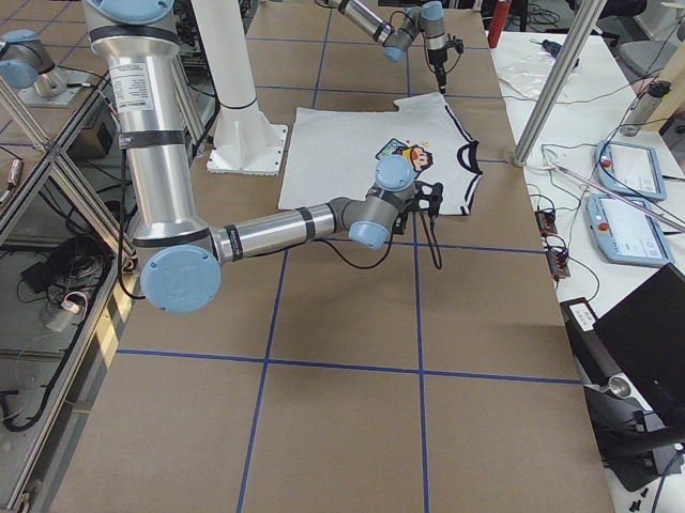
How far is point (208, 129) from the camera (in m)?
1.415
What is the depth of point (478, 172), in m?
1.408
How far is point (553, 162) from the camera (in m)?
1.583
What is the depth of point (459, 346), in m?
1.044
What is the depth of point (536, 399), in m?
0.968
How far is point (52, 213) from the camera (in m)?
2.211
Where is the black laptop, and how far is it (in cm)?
(630, 358), 93.3 cm
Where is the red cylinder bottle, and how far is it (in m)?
(500, 17), 1.998 m
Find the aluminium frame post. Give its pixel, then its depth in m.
(558, 79), 1.158 m
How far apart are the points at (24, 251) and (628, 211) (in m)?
2.786
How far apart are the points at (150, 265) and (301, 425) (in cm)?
55.4
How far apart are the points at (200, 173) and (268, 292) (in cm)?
56.1
